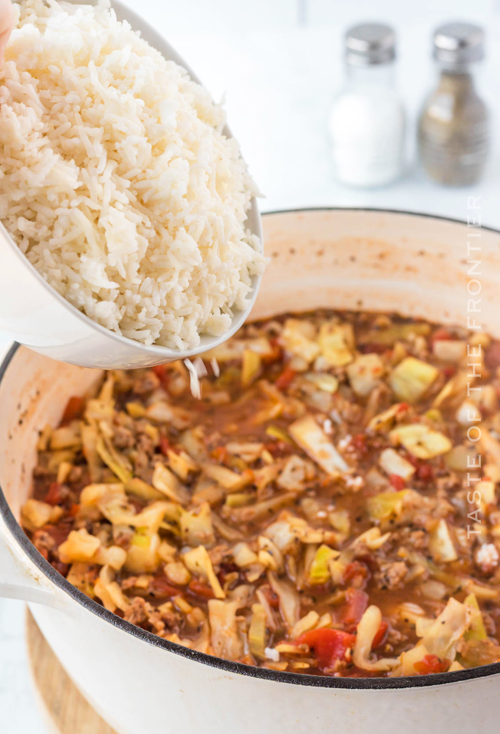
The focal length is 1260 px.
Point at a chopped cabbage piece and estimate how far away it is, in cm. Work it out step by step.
Position in the image: (421, 440)
Endpoints: (389, 432), (451, 448)
Size in pixels = √((451 - 389)² + (448 - 432)²) = 64 px
True size ≈ 3.0 cm
Distance = focal length · true size / size in pixels = 1260 · 3.0 / 64 = 59.1 cm
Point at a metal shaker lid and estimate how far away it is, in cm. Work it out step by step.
Position in the image: (458, 44)
Endpoints: (433, 46), (484, 42)
Size in pixels = √((484 - 433)² + (46 - 42)²) = 51 px
True size ≈ 2.9 cm
Distance = focal length · true size / size in pixels = 1260 · 2.9 / 51 = 71.6 cm
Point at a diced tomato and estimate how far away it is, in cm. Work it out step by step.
Position in the image: (328, 644)
Endpoints: (295, 641), (352, 647)
Size in pixels = √((352 - 295)² + (647 - 641)²) = 57 px
True size ≈ 2.3 cm
Distance = focal length · true size / size in pixels = 1260 · 2.3 / 57 = 50.8 cm
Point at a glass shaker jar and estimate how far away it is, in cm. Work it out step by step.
Position in the image: (454, 109)
Endpoints: (451, 184), (459, 23)
Size in pixels = √((459 - 451)² + (184 - 23)²) = 161 px
True size ≈ 9.4 cm
Distance = focal length · true size / size in pixels = 1260 · 9.4 / 161 = 73.6 cm
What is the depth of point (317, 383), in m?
0.616
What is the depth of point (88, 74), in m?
0.455
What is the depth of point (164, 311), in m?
0.464
